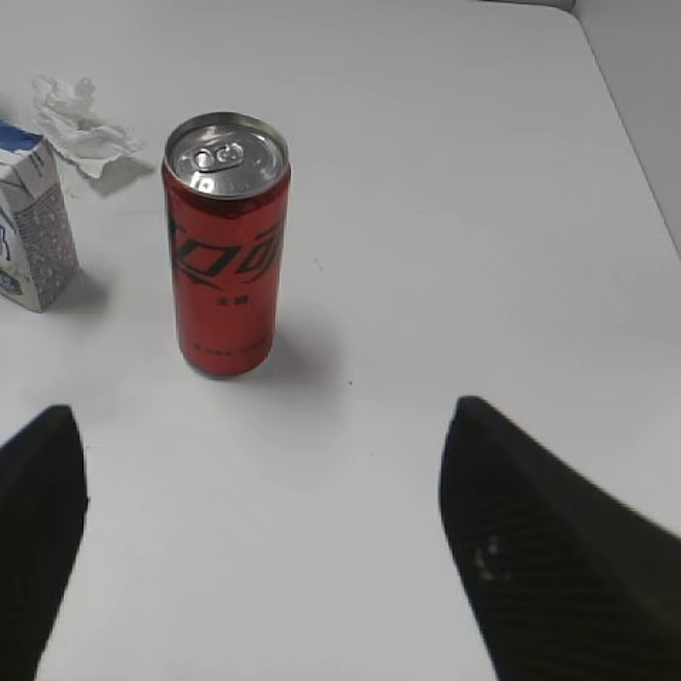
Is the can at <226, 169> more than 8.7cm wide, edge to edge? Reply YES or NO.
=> NO
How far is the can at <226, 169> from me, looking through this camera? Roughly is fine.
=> That's 0.29m.
